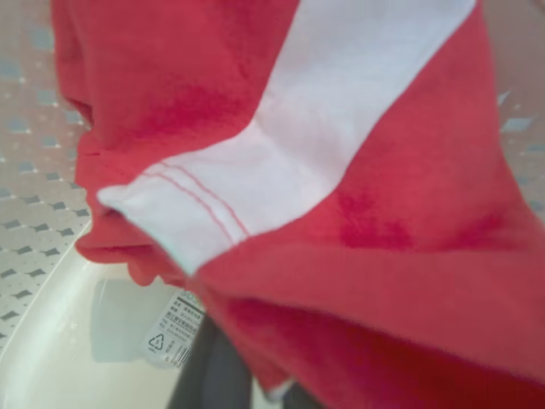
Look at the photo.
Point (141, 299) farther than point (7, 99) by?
8.6 centimeters

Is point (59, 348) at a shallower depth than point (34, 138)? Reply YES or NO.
NO

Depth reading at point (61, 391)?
16.5 centimeters

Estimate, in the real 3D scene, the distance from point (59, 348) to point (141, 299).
5.6 centimeters

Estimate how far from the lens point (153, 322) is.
17.5 centimeters

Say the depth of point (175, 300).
17.5 centimeters

